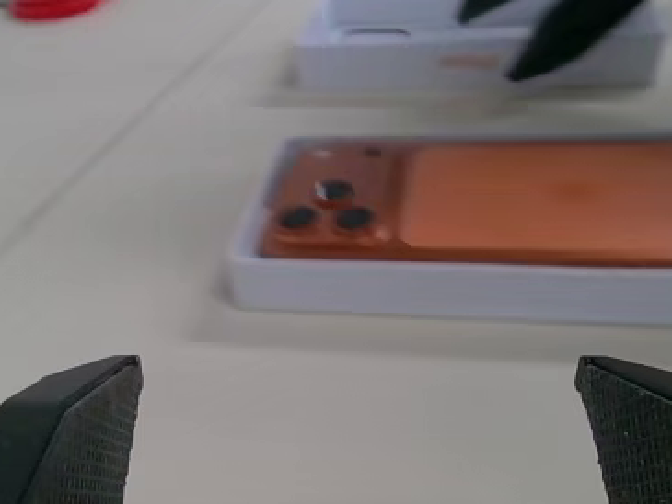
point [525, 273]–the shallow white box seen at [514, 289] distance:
0.7 centimetres
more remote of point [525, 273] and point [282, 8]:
point [282, 8]
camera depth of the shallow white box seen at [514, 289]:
22.7 centimetres
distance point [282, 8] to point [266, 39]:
5.9 centimetres
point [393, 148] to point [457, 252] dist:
7.1 centimetres
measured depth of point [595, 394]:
9.7 centimetres
